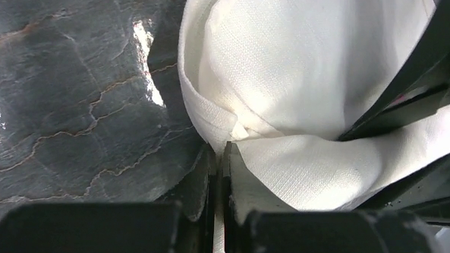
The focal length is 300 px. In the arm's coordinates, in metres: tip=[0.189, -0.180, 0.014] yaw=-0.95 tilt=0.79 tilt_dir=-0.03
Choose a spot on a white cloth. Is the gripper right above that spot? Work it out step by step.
White cloth: at (303, 21)
Spot straight below the gripper: (214, 146)
Offset right in the image ≈ 0.055 m
Offset up in the image ≈ 0.063 m
Image right, in the arm's axes = (cos(yaw), sin(yaw)) = (cos(-0.95), sin(-0.95)) = (0.582, -0.813)
Image up, in the arm's axes = (-sin(yaw), cos(yaw)) = (0.813, 0.582)
Move = offset right × image right + offset up × image up = 0.055 × (0.582, -0.813) + 0.063 × (0.813, 0.582) = (0.083, -0.008) m
Target = tip + move = (0.189, -0.180) + (0.083, -0.008) = (0.272, -0.188) m
Length of the move = √(0.083² + (-0.008)²) = 0.083 m
Lined up (within 0.02 m)? 0.083 ≥ 0.02, so no
